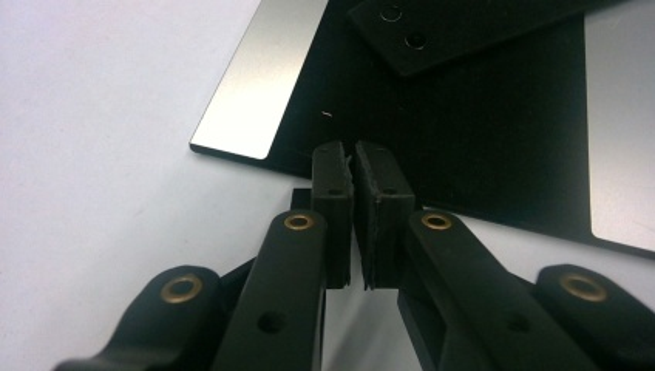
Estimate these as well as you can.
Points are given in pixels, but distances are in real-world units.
distance from the spot at pixel x=427, y=262 to the spot at pixel x=427, y=343?
1.6 centimeters
Give the depth of the spot at pixel x=427, y=343 relative to the camera.
6.5 centimeters
Please give distance of the spot at pixel x=203, y=203 from the spot at pixel x=179, y=39.
8.0 centimeters
